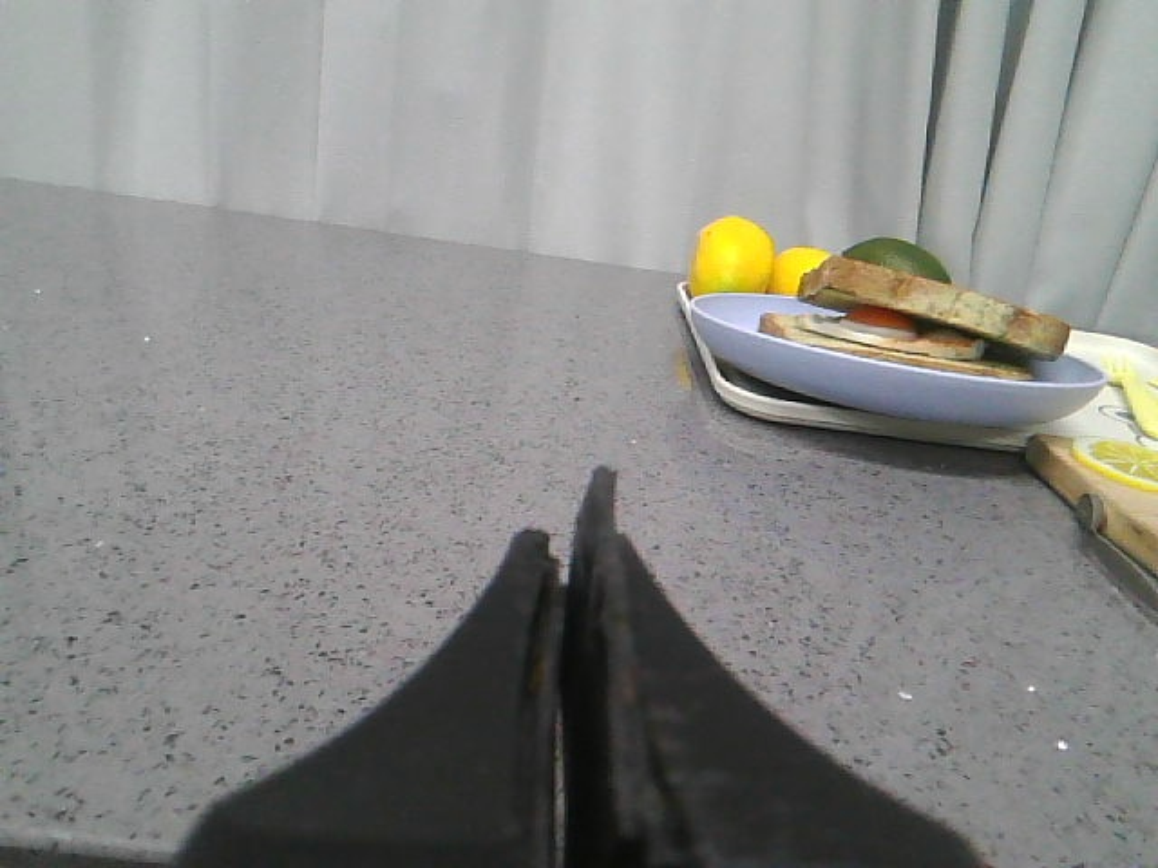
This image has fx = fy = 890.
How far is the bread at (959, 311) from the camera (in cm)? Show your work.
True span ≈ 13.8 cm
Opposite edges: (806, 275), (1066, 337)
Span in pixels = √((1066 − 806)² + (337 − 275)²) = 267 px
Distance = focal length × true span / span in pixels = 890 × 13.8 / 267 = 46.0 cm
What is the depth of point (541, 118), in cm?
74.4
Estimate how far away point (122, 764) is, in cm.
20.6
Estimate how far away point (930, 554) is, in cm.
35.4
